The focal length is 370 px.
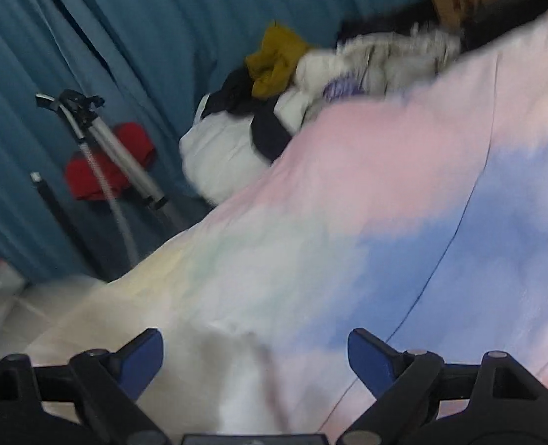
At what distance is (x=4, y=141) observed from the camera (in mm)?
1405

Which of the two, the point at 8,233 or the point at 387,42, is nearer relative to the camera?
the point at 387,42

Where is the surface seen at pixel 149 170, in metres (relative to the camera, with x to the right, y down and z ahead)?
(-0.542, -0.237, 1.561)

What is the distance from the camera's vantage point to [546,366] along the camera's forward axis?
184 mm

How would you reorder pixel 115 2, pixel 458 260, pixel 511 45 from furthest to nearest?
pixel 115 2, pixel 511 45, pixel 458 260

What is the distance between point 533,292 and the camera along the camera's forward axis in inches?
9.04

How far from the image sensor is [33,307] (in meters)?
1.679

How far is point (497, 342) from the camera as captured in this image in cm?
21.8

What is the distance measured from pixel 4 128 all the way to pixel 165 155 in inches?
32.76

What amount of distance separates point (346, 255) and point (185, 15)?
1381mm

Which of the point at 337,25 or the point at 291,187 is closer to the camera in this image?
the point at 291,187

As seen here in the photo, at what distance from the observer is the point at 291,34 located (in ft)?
3.996

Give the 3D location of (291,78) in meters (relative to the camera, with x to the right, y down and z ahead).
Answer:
(0.055, -0.445, 1.087)

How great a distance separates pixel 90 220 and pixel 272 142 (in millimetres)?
1042

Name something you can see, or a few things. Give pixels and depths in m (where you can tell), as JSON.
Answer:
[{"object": "teal curtain", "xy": [0, 39], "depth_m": 1.201}, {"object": "pastel bedspread", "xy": [472, 217], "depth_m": 0.318}, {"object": "blurred white fabric", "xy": [238, 386]}, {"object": "tripod", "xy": [109, 153], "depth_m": 1.334}]

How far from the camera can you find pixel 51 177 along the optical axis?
4.983 ft

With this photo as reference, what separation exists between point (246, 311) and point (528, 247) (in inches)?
11.30

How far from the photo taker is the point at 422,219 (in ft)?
1.124
